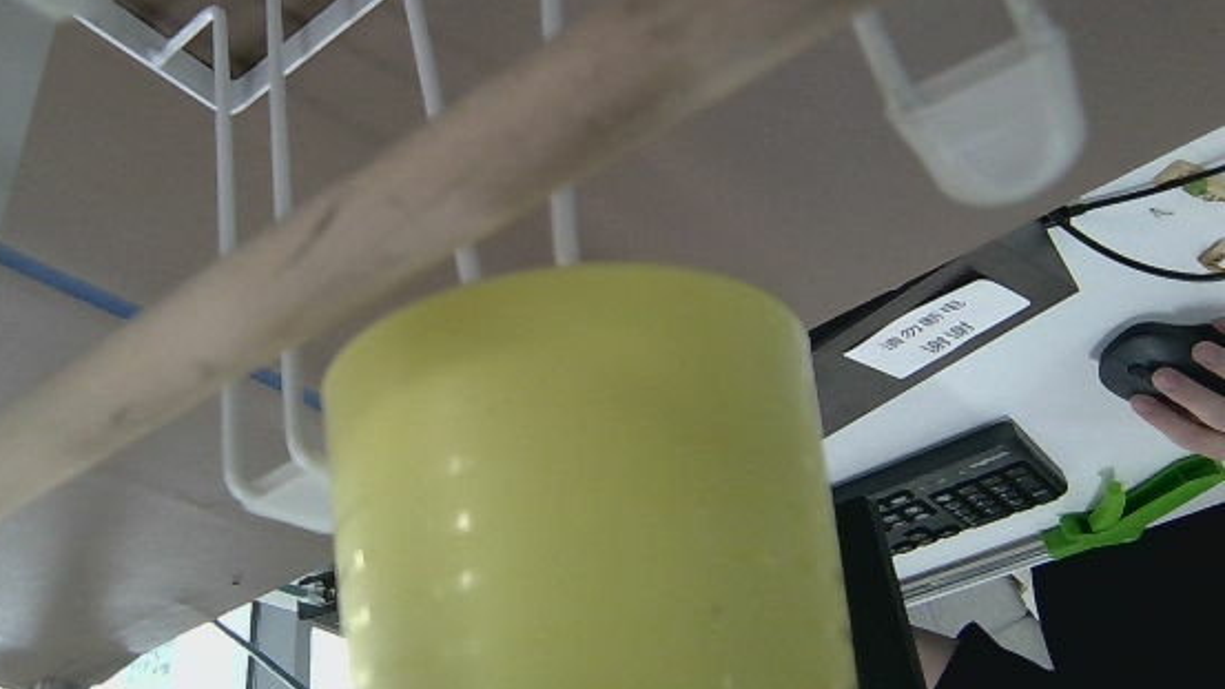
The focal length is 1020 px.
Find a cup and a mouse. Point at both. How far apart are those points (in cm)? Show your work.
Cup: at (592, 599), depth ~ 9.9 cm
Mouse: at (1148, 344), depth ~ 63.9 cm
Difference across the image ~ 38.7 cm
Depth difference = 63.9 - 9.9 = 54.0 cm
Total distance = sqrt(difference across the image**2 + depth difference**2) = sqrt(38.7**2 + 54.0**2) = 66.4 cm
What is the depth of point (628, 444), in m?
0.103
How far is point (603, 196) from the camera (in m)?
0.364
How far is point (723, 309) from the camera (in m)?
0.112
